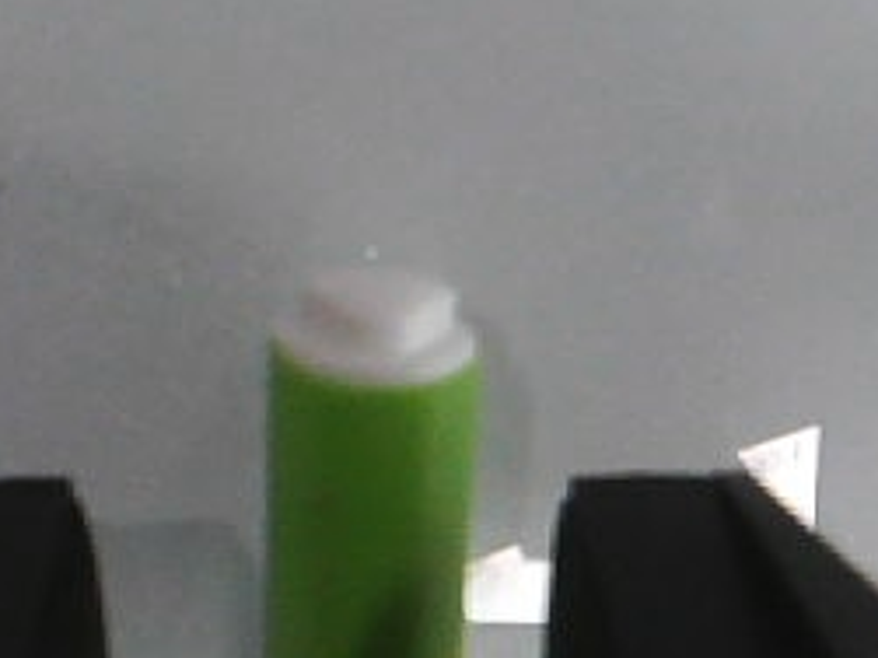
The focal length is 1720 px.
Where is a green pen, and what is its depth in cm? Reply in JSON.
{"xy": [376, 362], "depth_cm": 12.3}
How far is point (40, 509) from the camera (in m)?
0.10
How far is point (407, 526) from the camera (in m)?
0.12
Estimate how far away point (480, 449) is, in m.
0.14
